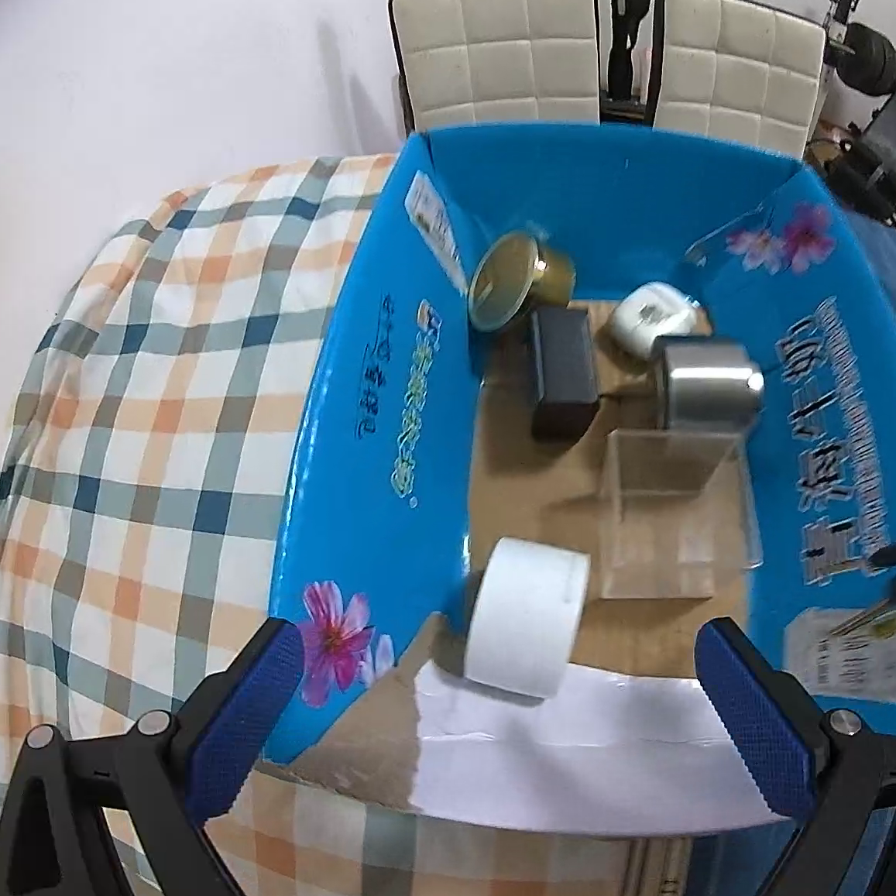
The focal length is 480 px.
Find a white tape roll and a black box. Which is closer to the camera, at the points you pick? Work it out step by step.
White tape roll: pixel (526, 624), depth ≈ 17.0 cm
Black box: pixel (561, 372), depth ≈ 21.8 cm
Compare the depths: 17.0 < 21.8
Closer: white tape roll
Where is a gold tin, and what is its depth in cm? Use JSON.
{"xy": [519, 279], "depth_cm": 23.5}
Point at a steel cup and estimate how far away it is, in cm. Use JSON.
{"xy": [708, 384], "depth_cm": 20.1}
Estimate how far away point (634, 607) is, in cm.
22.9
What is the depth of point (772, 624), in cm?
20.6
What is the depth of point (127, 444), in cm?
28.9
